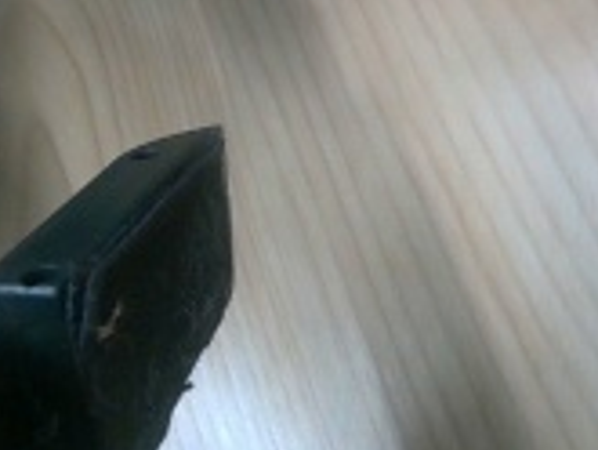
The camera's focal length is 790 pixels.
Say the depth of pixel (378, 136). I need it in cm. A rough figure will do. 16 centimetres
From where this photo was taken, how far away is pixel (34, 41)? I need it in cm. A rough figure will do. 20 centimetres
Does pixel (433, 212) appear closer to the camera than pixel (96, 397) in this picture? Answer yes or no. no
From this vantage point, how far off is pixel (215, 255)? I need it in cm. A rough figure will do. 10 centimetres
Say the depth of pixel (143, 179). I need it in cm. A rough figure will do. 8 centimetres
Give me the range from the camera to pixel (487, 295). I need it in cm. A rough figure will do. 14 centimetres
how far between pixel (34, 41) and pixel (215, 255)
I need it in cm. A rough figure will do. 13 centimetres
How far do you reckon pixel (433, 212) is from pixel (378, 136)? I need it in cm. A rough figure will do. 2 centimetres
